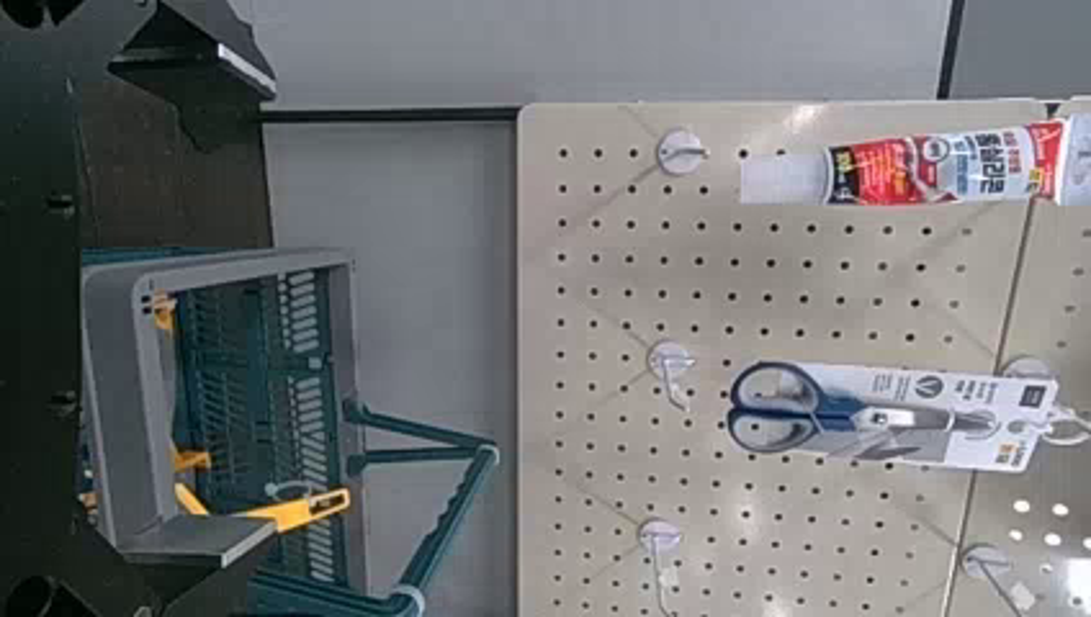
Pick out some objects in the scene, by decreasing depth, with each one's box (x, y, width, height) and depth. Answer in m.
white pegboard hook: [638, 519, 44, 98], 0.523 m
white pegboard hook: [960, 545, 64, 72], 0.486 m
white pegboard hook: [648, 339, 47, 72], 0.484 m
beige pegboard: [517, 100, 528, 517], 0.477 m
beige pegboard: [949, 201, 142, 416], 0.473 m
white pegboard hook: [656, 129, 54, 46], 0.449 m
yellow plastic clip: [172, 450, 39, 23], 0.448 m
white pegboard hook: [1004, 357, 87, 90], 0.444 m
green plastic basket: [175, 270, 324, 347], 0.440 m
yellow plastic clip: [234, 488, 116, 47], 0.418 m
blue handled scissors: [726, 362, 267, 96], 0.406 m
red white sealant tube: [741, 113, 350, 93], 0.337 m

